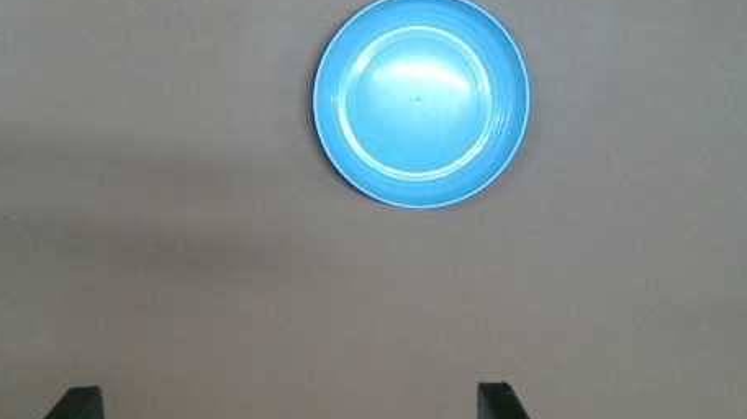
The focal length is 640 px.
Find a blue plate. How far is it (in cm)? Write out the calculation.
Position in the image: (420, 94)
Opposite edges: (313, 99), (528, 99)
Size in pixels = 528 - 313 = 215 px
Actual size ≈ 19.7 cm
Depth = focal length · actual size / size in pixels = 640 · 19.7 / 215 = 58.6 cm
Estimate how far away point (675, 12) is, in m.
0.599
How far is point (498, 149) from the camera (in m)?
0.590
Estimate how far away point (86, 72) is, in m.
0.584
